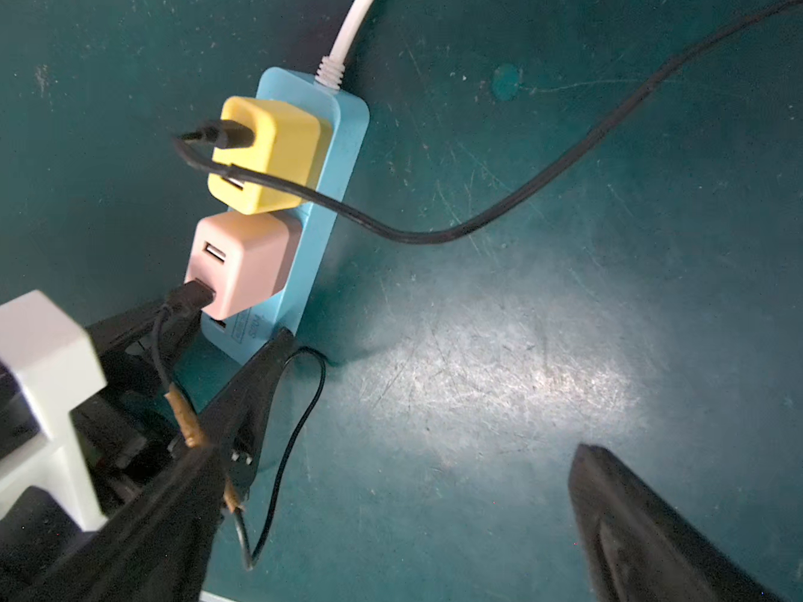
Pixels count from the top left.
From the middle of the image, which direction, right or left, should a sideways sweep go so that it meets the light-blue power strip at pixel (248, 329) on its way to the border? Left
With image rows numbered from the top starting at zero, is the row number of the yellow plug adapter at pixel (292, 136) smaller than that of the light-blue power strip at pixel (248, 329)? Yes
